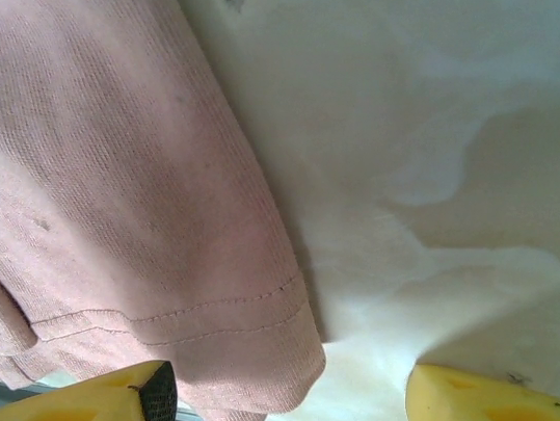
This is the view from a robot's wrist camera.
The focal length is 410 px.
**How far does the camera sit from the surface at 370,254?**
roughly 7.5 centimeters

**Which lies at the greater depth: the surface at 377,237 or the surface at 365,392?**
the surface at 365,392

**Depth estimate for the surface at 168,41, please.**
roughly 6.6 centimeters

**The surface at 11,282 to the surface at 31,317, how far?**
roughly 1.3 centimeters

